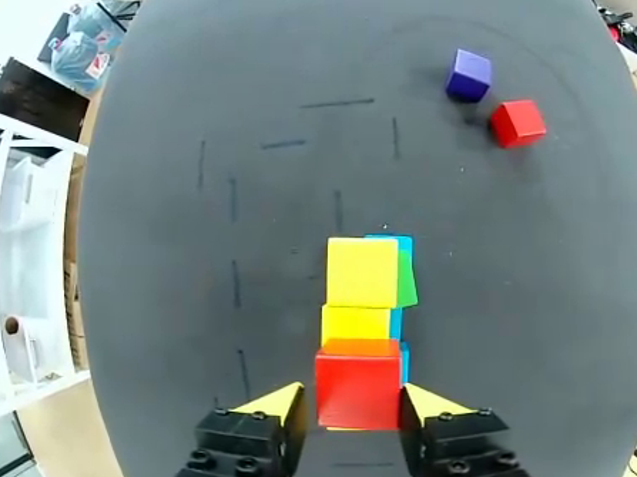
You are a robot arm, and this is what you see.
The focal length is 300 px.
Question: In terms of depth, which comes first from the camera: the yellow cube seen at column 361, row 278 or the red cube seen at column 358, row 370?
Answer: The red cube.

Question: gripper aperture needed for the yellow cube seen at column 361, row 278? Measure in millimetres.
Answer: 30 mm.

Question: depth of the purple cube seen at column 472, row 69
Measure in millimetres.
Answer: 179 mm.

